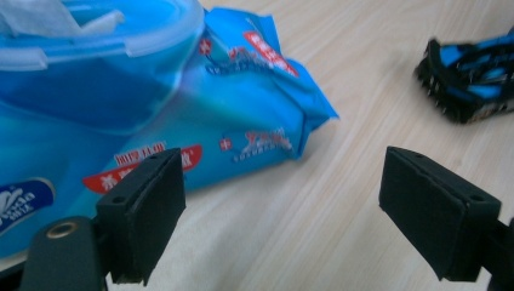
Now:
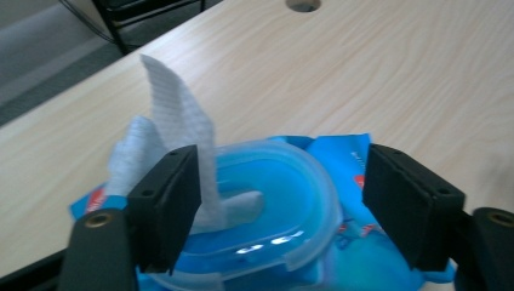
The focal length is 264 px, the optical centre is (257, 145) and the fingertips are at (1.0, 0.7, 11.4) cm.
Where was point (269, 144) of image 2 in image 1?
out of view
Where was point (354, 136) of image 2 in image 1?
[258, 17]
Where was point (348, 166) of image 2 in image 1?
[240, 27]
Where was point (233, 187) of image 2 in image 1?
[94, 13]
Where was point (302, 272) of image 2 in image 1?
[154, 74]
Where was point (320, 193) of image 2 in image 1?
[185, 10]
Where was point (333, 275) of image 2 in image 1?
[194, 88]
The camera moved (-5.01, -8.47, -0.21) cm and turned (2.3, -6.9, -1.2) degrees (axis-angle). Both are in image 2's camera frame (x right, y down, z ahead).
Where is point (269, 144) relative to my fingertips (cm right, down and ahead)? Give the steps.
Match in image 1: out of view, so can't triangulate
Depth by eye ≈ 15.4 cm
Right of the camera = (x − centre x) × depth ÷ focal length = (269 − 257) × 15.4 ÷ 264 = 0.7 cm
Down from the camera = (y − centre y) × depth ÷ focal length = (144 − 145) × 15.4 ÷ 264 = -0.1 cm
From the fingertips = (right, down, depth) − fingertips = (0.7, -0.1, 15.4) − (1.0, 0.7, 11.4) = (-0.3, -0.8, 4.0) cm
Between the fingers? no
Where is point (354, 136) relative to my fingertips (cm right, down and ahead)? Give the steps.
Match in image 1: (258, 17)
Lens distortion: small
Without the rotation = (258, 17) rotated by (-2.3, 6.9, 1.2) degrees = (292, 29)
Shift in y = 29 − 136 = -107 px
Pixels from centre = 29 − 145 = -116 px
Depth = (focal length × move down − pixels from centre × move ahead) ÷ shift = (264 × (-8.47) − (-116) × (-0.21)) ÷ (-107) = (-2236.08 − 24.36) ÷ (-107) = -2260.44 ÷ (-107) = 21.1 cm
Right of the camera = (x − centre x) × depth ÷ focal length = (354 − 257) × 21.1 ÷ 264 = 7.8 cm
Down from the camera = (y − centre y) × depth ÷ focal length = (136 − 145) × 21.1 ÷ 264 = -0.7 cm
From the fingertips = (right, down, depth) − fingertips = (7.8, -0.7, 21.1) − (1.0, 0.7, 11.4) = (6.8, -1.4, 9.7) cm
Between the fingers? no
